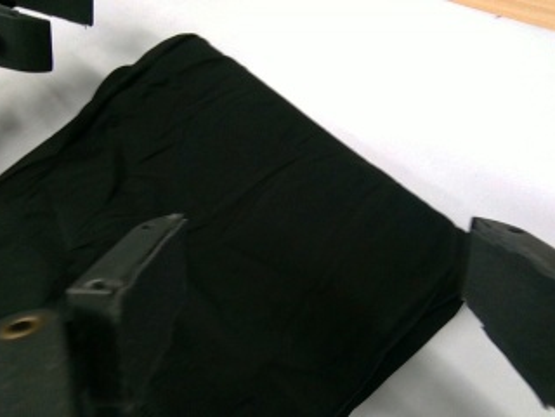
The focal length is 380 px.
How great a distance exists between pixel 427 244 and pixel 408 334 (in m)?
0.034

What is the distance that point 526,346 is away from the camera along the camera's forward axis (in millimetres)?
66

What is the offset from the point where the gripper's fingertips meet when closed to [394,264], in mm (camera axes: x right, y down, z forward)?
(33, 15, 30)

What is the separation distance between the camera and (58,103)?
0.913 ft

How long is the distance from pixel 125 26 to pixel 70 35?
56 mm

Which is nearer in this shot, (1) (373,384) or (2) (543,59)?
(1) (373,384)

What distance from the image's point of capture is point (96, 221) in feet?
0.636

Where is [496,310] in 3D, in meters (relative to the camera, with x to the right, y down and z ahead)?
(0.044, 0.020, 0.073)

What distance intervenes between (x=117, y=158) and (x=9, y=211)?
0.062m

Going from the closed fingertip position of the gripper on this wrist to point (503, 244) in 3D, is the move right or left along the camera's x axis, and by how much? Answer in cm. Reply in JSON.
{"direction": "right", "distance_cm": 3.2}

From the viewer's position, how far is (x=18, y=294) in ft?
0.602

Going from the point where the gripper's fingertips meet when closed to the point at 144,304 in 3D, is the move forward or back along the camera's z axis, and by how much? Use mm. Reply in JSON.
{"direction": "back", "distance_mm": 38}

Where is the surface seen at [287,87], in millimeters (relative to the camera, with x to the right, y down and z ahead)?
(6, -73, 227)

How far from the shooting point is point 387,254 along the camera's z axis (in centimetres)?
14.5

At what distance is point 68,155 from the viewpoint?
219 millimetres

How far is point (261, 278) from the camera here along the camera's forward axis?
156 millimetres

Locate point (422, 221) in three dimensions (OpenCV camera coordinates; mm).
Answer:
(57, 5, 148)

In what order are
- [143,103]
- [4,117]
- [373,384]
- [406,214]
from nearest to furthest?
[373,384]
[406,214]
[143,103]
[4,117]

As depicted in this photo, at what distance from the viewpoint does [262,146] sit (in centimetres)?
19.7

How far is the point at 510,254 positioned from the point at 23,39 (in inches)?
8.66

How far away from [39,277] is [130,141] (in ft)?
0.279

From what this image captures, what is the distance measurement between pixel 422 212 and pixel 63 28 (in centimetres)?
36.0

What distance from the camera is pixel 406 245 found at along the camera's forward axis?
0.144 metres

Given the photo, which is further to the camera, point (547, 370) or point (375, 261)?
point (375, 261)

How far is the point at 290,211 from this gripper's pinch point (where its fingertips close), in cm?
5.8

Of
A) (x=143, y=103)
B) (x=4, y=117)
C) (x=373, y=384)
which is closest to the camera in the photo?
(x=373, y=384)
